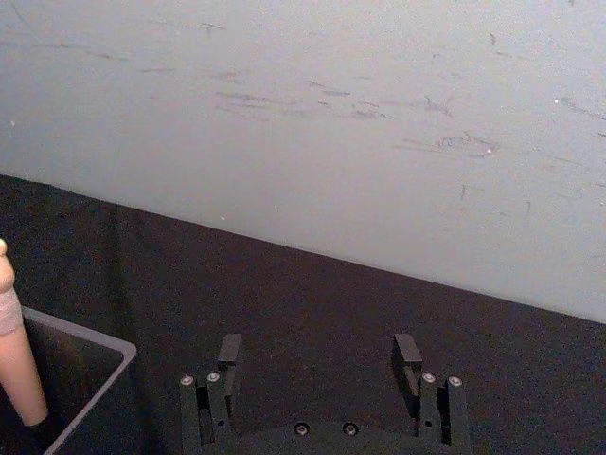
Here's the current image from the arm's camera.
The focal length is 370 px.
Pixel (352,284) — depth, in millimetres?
394 millimetres.

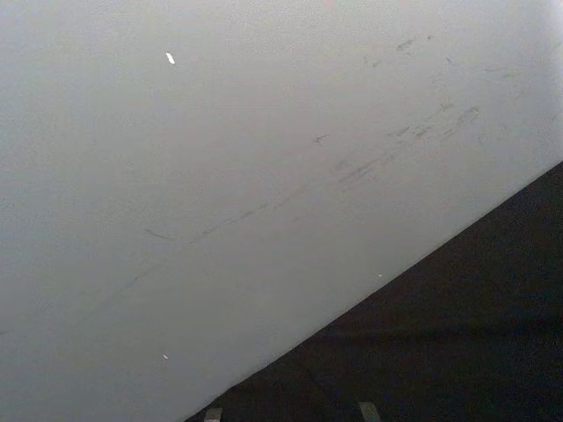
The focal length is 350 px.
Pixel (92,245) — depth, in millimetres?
340 millimetres.

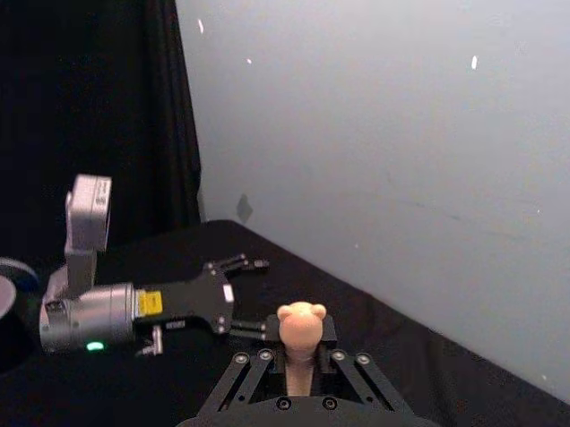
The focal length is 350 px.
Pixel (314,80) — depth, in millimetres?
576 millimetres.

